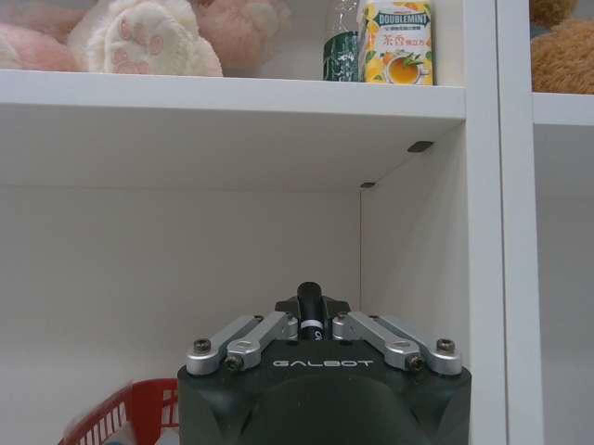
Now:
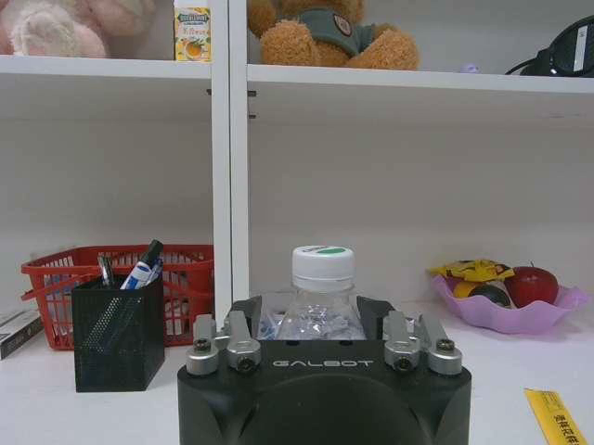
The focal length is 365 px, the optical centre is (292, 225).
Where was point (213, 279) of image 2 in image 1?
out of view
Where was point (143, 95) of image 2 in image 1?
[288, 151]
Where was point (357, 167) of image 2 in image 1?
[547, 260]
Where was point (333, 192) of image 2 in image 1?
hidden
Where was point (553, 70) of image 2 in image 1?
out of view
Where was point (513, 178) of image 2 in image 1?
out of view
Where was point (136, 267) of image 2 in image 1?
out of view
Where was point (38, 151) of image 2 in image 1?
[89, 233]
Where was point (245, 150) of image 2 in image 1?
[535, 261]
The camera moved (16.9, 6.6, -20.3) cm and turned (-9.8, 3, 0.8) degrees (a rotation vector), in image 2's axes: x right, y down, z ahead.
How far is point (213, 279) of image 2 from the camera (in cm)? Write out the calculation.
Match in image 1: out of view, so can't triangulate
Depth ≈ 49.4 cm
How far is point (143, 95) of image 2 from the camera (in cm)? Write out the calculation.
Match in image 1: (288, 151)
Lens distortion: small
With the camera's turn undone = (288, 151) rotated by (9.8, -3, -0.8) degrees = (267, 83)
Disparity in x = 267 − 143 = 124 px
Pixels from centre = 267 − 292 = -25 px
Depth = (focal length × move right − pixels from centre × move ahead) ÷ disparity = (365 × 16.9 − (-25) × (-20.3)) ÷ 124 = (6168.5 − 507.5) ÷ 124 = 5661 ÷ 124 = 45.7 cm
